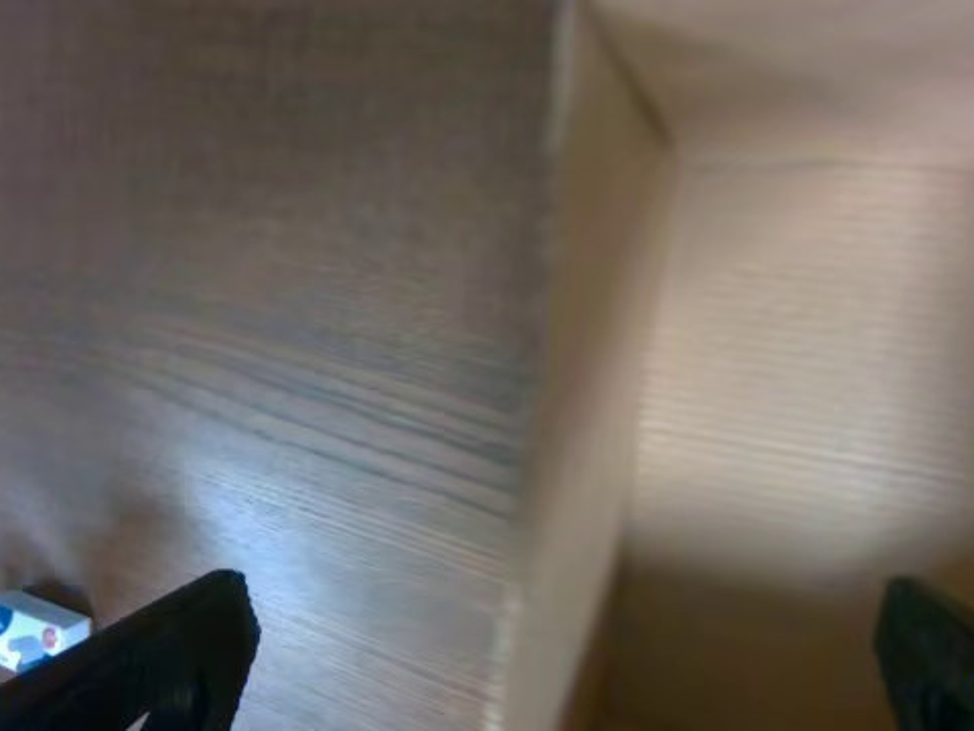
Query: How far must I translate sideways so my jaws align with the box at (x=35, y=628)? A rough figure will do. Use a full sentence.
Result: The side-to-side move that centers the gripper on the box at (x=35, y=628) is 0.24 m left.
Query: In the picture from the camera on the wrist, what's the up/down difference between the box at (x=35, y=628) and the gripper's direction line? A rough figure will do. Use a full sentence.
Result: In the gripper's own frame, the box at (x=35, y=628)'s up/down displacement from the approach line is 0.16 m down.
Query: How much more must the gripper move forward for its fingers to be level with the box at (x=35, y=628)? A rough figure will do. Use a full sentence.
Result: The forward offset of the box at (x=35, y=628) from the gripper's fingertips along the gripper's pointing direction is 0.14 m.
